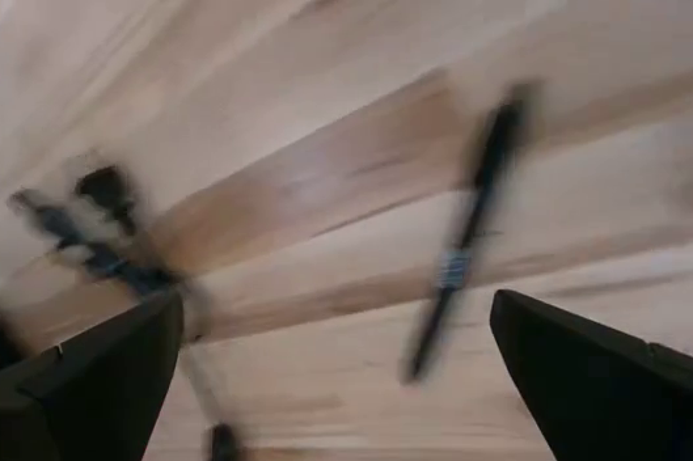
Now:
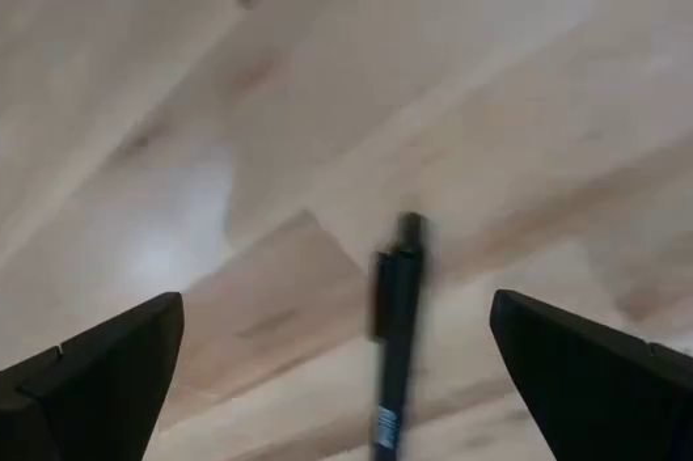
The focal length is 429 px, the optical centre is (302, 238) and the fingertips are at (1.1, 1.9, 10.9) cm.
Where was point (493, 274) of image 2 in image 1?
[576, 149]
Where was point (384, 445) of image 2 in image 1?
[442, 293]
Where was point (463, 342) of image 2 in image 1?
[539, 211]
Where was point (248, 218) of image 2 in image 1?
[395, 68]
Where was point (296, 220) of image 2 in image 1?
[431, 76]
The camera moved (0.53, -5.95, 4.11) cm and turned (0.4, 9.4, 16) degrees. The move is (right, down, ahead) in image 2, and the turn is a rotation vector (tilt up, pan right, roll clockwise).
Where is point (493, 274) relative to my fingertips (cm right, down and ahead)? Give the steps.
Same point in image 1: (576, 149)
Lens distortion: small
With the camera's turn undone = (576, 149) rotated by (-0.4, -9.4, -16) degrees = (455, 102)
Disparity in y = 102 - 274 = -172 px
Pixels from centre = 102 - 238 = -136 px
Depth = (focal length · move down - pixels from centre · move ahead) / disparity = (429 · (-5.95) - (-136) · 4.11) / (-172) = (-2552.55 - (-558.96)) / (-172) = -1993.59 / (-172) = 11.6 cm
Right of the camera = (x - centre x) · depth / focal length = (493 - 302) · 11.6 / 429 = 5.2 cm
Down from the camera = (y - centre y) · depth / focal length = (274 - 238) · 11.6 / 429 = 1.0 cm
From the fingertips = (right, down, depth) - fingertips = (5.2, 1.0, 11.6) - (1.1, 1.9, 10.9) = (4.1, -0.9, 0.7) cm
Between the fingers? maybe
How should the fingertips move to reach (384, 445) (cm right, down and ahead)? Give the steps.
Same point in image 1: (442, 293)
Lens distortion: small
With the camera's turn undone = (442, 293) rotated by (-0.4, -9.4, -16) degrees = (378, 264)
Disparity in y = 264 - 445 = -181 px
Pixels from centre = 264 - 238 = 26 px
Depth = (focal length · move down - pixels from centre · move ahead) / disparity = (429 · (-5.95) - 26 · 4.11) / (-181) = (-2552.55 - 106.86) / (-181) = -2659.41 / (-181) = 14.7 cm
Right of the camera = (x - centre x) · depth / focal length = (384 - 302) · 14.7 / 429 = 2.8 cm
Down from the camera = (y - centre y) · depth / focal length = (445 - 238) · 14.7 / 429 = 7.1 cm
From the fingertips = (right, down, depth) - fingertips = (2.8, 7.1, 14.7) - (1.1, 1.9, 10.9) = (1.7, 5.2, 3.8) cm
Between the fingers? no
